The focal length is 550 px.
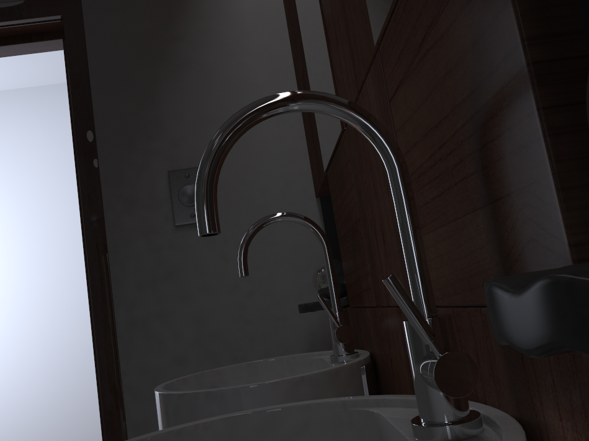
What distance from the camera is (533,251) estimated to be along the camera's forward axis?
36 centimetres

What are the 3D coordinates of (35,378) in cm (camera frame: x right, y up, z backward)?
(-141, -86, -300)

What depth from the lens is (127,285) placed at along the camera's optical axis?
60.7 inches

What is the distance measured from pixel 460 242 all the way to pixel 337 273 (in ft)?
2.86

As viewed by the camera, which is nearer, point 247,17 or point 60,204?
point 247,17

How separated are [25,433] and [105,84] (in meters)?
2.21

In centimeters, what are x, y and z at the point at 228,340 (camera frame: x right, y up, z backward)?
(-18, -33, -153)

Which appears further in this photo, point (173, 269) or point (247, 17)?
point (247, 17)

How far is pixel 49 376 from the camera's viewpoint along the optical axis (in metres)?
3.01

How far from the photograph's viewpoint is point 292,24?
5.04 feet

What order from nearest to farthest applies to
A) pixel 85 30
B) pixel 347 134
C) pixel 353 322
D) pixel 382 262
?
pixel 382 262
pixel 347 134
pixel 353 322
pixel 85 30

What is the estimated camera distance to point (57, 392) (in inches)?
118

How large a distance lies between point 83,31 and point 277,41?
581 millimetres

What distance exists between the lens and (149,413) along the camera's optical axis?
1491 mm

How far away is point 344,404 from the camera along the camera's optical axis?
0.61 metres

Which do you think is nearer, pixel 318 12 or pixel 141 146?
pixel 318 12

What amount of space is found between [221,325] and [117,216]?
17.0 inches

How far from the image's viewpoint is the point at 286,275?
1564 millimetres

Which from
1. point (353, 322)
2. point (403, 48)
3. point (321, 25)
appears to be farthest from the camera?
point (353, 322)

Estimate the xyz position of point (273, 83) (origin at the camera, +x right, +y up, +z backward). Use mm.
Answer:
(-63, 412, -1653)

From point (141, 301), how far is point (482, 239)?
4.12 feet

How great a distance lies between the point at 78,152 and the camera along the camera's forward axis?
159 centimetres

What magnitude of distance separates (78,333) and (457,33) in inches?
119
